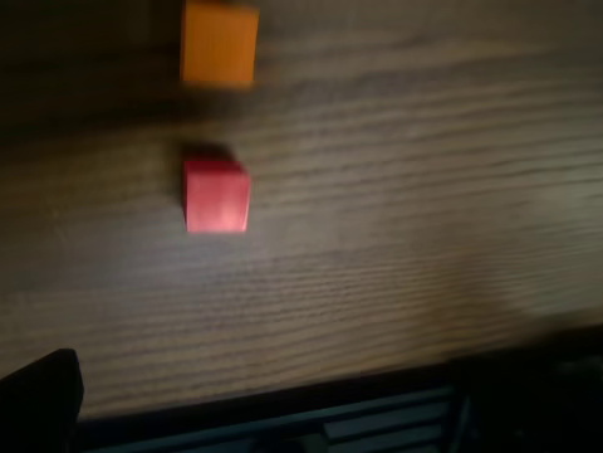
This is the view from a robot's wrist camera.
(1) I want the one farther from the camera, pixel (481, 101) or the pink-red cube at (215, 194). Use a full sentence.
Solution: Checking pixel (481, 101) against the pink-red cube at (215, 194), the farther from the camera turns out to be pixel (481, 101).
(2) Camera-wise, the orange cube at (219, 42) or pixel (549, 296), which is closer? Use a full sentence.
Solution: The nearer to the camera, of the orange cube at (219, 42) and pixel (549, 296), is the orange cube at (219, 42).
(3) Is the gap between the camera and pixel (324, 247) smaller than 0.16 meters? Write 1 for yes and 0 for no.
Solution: 0
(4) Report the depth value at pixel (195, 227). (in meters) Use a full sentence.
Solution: In this image, the depth of pixel (195, 227) is roughly 0.165 meters.
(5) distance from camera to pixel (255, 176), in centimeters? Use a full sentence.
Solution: From where the picture was taken, pixel (255, 176) is about 19.5 centimeters away.
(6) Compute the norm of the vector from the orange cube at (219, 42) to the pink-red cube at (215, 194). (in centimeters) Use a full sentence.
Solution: The pink-red cube at (215, 194) lies at a distance from the orange cube at (219, 42) of about 5.6 centimeters.
